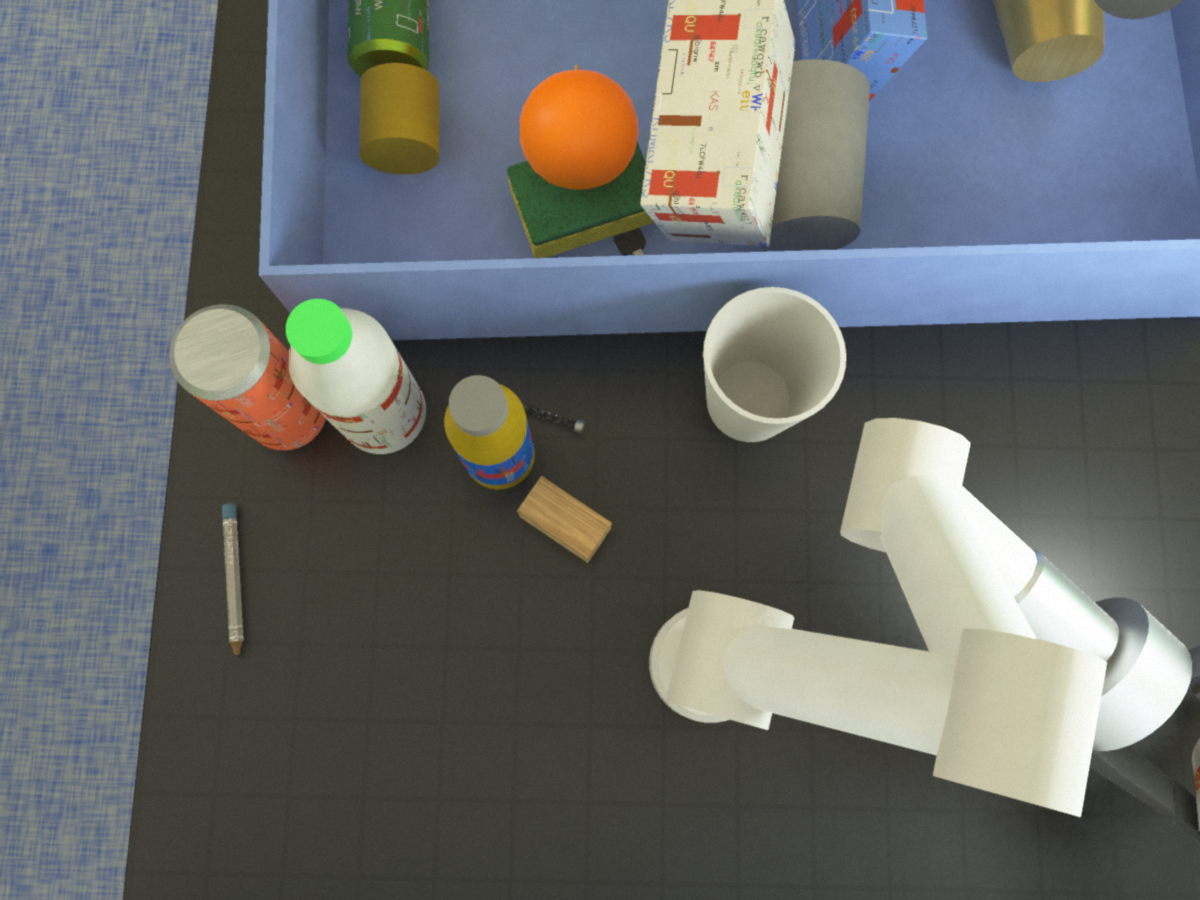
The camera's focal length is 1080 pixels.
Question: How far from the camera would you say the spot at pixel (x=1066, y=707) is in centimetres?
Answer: 38.4

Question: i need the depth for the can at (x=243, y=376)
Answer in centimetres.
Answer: 56.6

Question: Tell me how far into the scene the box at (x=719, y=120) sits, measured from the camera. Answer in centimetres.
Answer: 58.7

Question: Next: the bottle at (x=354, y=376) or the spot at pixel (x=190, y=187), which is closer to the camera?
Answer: bottle at (x=354, y=376)

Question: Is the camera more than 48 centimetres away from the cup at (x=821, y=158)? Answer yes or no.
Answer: yes

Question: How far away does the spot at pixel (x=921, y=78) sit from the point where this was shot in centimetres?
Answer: 74.8

